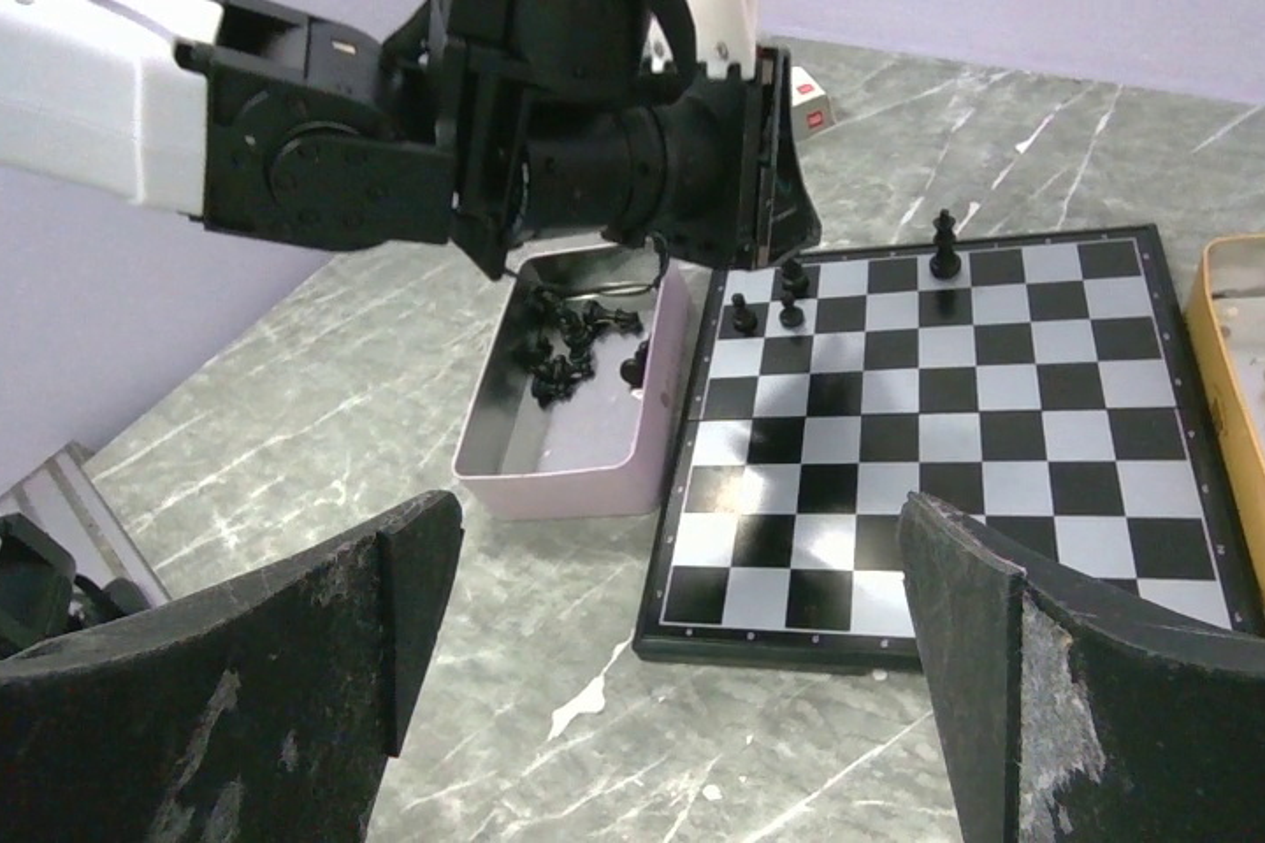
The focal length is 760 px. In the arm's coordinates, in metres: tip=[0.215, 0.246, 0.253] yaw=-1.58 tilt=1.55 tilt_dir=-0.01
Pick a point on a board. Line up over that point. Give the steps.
Board: at (990, 387)
Spot straight below the gripper: (832, 802)
Gap right in the image ≈ 0.110 m
Gap up in the image ≈ 0.200 m
Image right, in the arm's axes = (cos(yaw), sin(yaw)) = (cos(-1.58), sin(-1.58)) = (-0.009, -1.000)
Image up, in the arm's axes = (-sin(yaw), cos(yaw)) = (1.000, -0.009)
Move = gap right · image right + gap up · image up = 0.110 · (-0.009, -1.000) + 0.200 · (1.000, -0.009) = (0.199, -0.112) m
New position = tip + move = (0.215, 0.246) + (0.199, -0.112) = (0.414, 0.134) m
Distance to move = √(0.199² + (-0.112)²) = 0.228 m
Lined up before the move (within 0.02 m)? 0.228 ≥ 0.02, so no
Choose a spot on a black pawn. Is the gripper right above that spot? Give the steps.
Black pawn: at (793, 315)
Spot straight below the gripper: (832, 802)
Gap right in the image ≈ 0.006 m, ignoring height (the point only appears left of the landing spot because of the viewpoint)
Gap up in the image ≈ 0.279 m
Image right, in the arm's axes = (cos(yaw), sin(yaw)) = (cos(-1.58), sin(-1.58)) = (-0.009, -1.000)
Image up, in the arm's axes = (-sin(yaw), cos(yaw)) = (1.000, -0.009)
Move = gap right · image right + gap up · image up = 0.006 · (-0.009, -1.000) + 0.279 · (1.000, -0.009) = (0.279, -0.009) m
New position = tip + move = (0.215, 0.246) + (0.279, -0.009) = (0.494, 0.237) m
Distance to move = √(0.279² + (-0.009)²) = 0.279 m
Lined up (within 0.02 m)? 0.279 ≥ 0.02, so no
